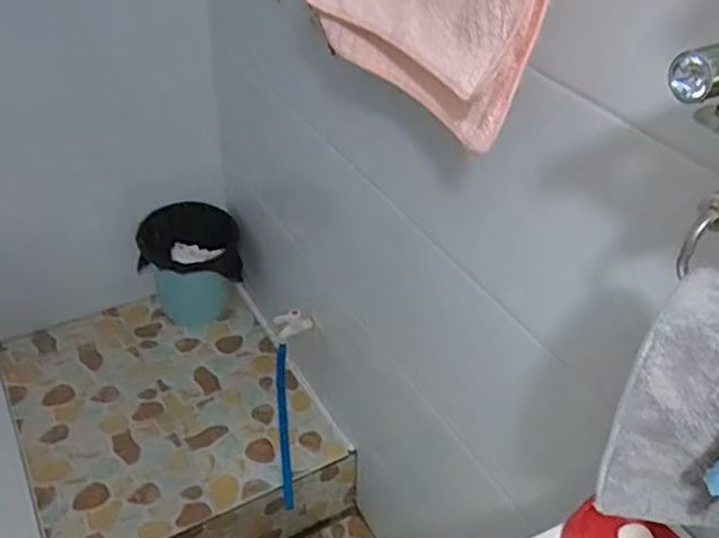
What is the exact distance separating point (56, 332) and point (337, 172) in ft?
2.896

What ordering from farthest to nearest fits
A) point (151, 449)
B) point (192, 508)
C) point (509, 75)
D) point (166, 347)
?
point (166, 347), point (151, 449), point (192, 508), point (509, 75)

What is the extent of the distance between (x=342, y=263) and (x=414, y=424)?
50.6 centimetres

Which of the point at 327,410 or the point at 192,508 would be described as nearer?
the point at 192,508

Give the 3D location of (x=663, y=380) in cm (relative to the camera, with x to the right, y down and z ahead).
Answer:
(19.2, 7.0, 41.7)

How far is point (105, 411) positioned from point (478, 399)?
2.935 ft

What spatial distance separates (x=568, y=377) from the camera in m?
1.533

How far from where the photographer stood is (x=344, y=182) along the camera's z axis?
1.675 m

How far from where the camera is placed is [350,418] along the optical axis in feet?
5.621

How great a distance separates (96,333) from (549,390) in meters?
1.179

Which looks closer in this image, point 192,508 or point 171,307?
point 192,508

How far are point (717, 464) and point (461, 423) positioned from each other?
4.174 ft

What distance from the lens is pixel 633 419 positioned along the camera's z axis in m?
0.435

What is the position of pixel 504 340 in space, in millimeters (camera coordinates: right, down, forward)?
(340, 169, 1573)

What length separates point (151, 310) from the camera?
1.882m

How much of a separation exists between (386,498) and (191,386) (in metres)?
0.564

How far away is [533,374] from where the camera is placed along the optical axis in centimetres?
156.4

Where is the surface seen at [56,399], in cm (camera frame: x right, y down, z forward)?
(-72.9, 31.4, 166.1)

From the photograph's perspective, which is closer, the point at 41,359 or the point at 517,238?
the point at 517,238

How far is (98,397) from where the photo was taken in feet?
5.485

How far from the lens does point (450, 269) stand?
5.101ft

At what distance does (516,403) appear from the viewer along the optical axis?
5.203 ft

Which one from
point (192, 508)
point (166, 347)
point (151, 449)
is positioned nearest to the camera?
point (192, 508)
